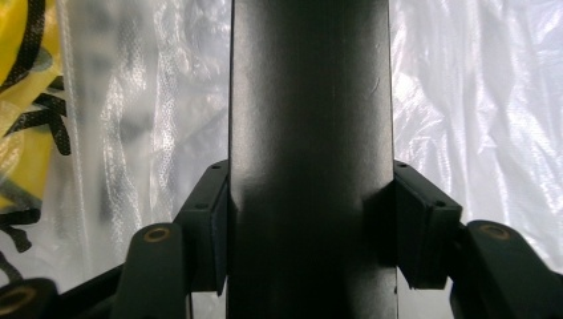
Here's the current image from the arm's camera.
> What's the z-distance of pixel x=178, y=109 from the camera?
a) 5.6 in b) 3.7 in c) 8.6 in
a) 5.6 in
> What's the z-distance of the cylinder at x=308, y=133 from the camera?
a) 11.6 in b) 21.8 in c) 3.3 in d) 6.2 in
c) 3.3 in
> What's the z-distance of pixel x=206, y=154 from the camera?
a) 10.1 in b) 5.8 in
b) 5.8 in
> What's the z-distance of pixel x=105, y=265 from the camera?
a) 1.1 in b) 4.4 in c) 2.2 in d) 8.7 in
b) 4.4 in
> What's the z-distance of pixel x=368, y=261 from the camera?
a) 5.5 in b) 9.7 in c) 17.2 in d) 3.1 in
d) 3.1 in
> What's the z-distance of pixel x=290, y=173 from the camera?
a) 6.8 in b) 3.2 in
b) 3.2 in
